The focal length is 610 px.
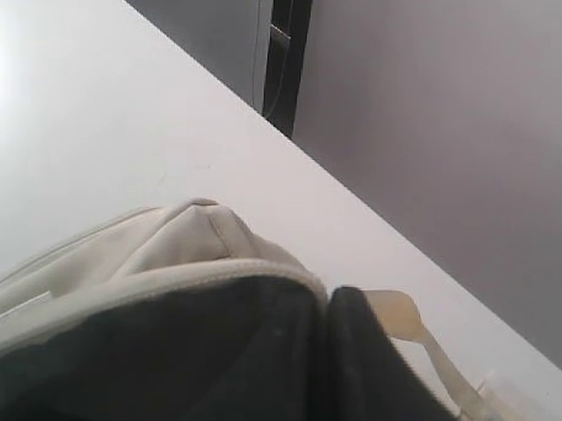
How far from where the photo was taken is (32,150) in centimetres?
64.3

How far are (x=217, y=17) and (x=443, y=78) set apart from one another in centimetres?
52.7

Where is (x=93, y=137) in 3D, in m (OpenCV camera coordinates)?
(-0.202, -0.080, 0.669)

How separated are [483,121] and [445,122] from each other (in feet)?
0.242

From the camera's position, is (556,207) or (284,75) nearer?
(556,207)

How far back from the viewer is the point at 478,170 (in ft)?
2.982

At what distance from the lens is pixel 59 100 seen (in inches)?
28.01

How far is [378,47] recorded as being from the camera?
966mm

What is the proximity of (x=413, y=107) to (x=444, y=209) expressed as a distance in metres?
0.181

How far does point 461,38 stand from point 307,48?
0.360 meters

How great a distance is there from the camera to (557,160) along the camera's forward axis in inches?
30.95

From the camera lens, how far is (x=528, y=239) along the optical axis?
0.876 metres

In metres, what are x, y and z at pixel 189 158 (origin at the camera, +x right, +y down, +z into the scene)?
(-0.098, -0.057, 0.660)

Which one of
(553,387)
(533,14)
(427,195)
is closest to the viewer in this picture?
(553,387)

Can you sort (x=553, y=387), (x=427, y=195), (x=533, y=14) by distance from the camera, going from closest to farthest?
(x=553, y=387) → (x=533, y=14) → (x=427, y=195)

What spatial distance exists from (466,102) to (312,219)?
0.397 meters

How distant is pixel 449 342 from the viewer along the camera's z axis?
0.512 m

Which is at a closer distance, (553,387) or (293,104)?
(553,387)

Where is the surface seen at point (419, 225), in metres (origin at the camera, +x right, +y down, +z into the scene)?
(0.248, 0.028, 1.077)

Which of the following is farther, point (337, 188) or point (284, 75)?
point (284, 75)

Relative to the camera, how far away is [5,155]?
0.634m

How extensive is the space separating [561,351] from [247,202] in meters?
0.569

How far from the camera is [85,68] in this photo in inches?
30.15
